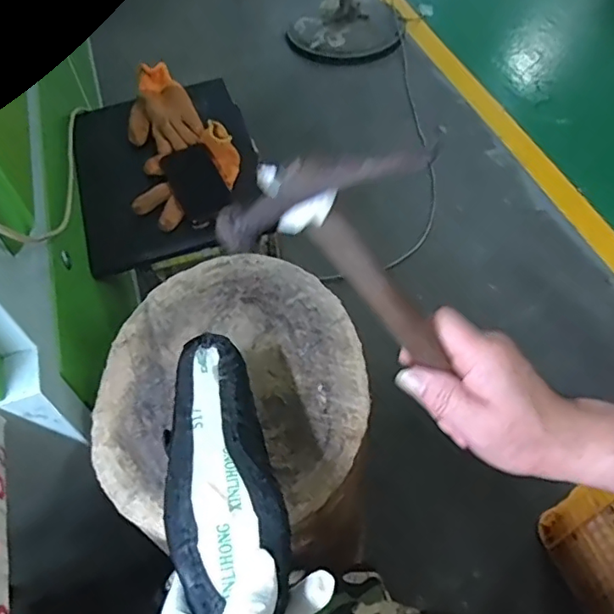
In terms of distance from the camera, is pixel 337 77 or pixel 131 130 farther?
pixel 337 77

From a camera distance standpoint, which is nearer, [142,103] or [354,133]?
[142,103]

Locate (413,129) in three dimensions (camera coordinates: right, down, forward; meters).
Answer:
(0.344, -0.574, 1.815)

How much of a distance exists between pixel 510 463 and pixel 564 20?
7.397ft

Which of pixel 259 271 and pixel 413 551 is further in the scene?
pixel 413 551

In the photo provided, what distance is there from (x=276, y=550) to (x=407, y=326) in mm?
170

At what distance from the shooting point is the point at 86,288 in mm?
802

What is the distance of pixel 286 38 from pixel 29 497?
1.843m

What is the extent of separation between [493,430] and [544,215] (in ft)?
4.333

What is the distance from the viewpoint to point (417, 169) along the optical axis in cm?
163.2

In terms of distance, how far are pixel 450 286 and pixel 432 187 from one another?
328 mm

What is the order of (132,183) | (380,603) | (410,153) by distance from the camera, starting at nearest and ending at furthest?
(380,603)
(132,183)
(410,153)

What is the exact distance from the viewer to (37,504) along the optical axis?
0.872 m

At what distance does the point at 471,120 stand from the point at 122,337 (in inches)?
57.41

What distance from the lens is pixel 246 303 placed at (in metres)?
0.625

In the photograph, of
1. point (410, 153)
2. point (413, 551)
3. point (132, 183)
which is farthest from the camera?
point (410, 153)

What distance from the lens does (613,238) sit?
4.766 feet

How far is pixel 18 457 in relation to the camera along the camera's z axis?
0.865 m

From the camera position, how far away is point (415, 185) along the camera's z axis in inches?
62.27

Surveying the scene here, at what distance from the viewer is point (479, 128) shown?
171.7 cm

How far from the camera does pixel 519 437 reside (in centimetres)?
35.2

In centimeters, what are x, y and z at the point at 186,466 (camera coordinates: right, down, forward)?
(-9.0, 12.0, 42.0)

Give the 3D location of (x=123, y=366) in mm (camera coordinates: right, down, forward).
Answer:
(-196, 64, 599)
